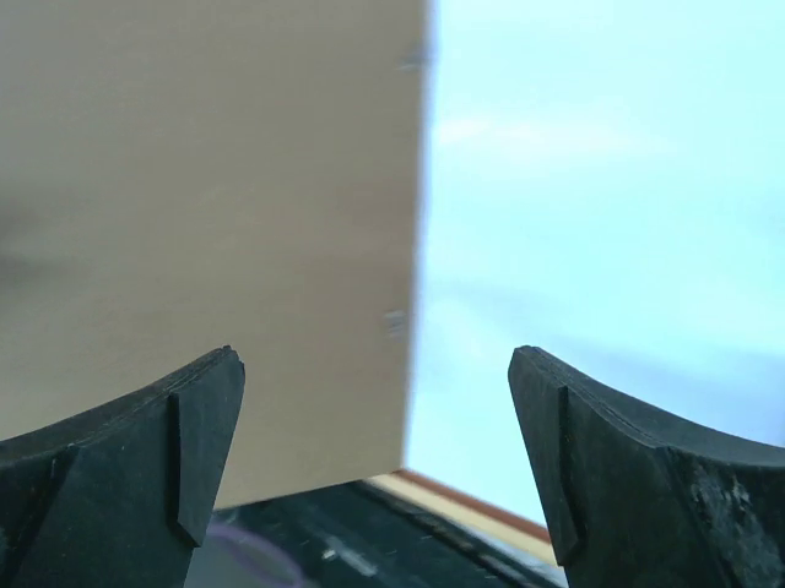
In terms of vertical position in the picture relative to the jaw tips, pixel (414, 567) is further down.
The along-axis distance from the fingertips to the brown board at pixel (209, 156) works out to 15 cm.
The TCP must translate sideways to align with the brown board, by 10 cm to the left.
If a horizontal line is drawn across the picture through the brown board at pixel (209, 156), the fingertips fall below it.
